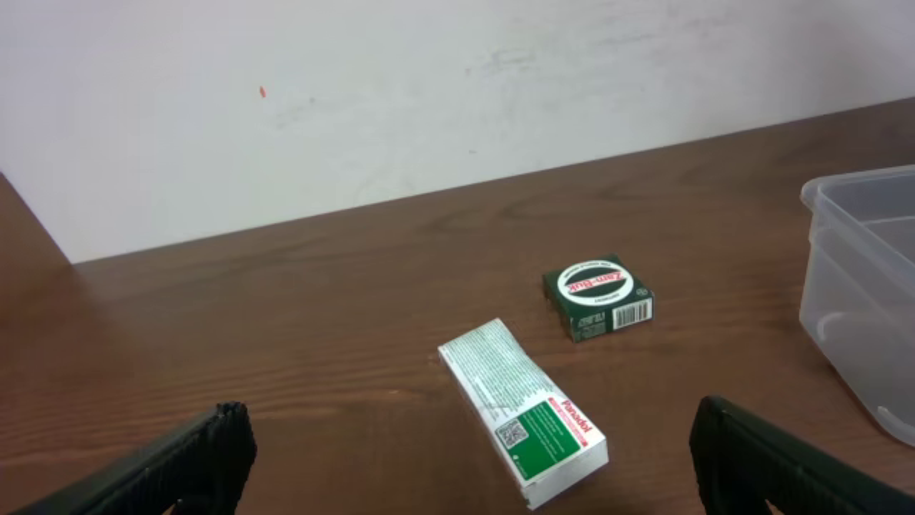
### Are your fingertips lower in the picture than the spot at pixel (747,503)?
No.

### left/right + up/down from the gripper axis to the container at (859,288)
Aligning the claw with the container at (859,288) in the tool frame takes 209 mm to the right and 48 mm down.

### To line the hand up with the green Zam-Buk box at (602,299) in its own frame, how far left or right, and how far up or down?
It's 103 mm to the right and 102 mm down.

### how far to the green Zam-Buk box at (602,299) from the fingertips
261 mm from the fingertips.

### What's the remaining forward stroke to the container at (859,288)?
About 139 mm, forward only.

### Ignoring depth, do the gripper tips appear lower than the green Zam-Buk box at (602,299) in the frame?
Yes.

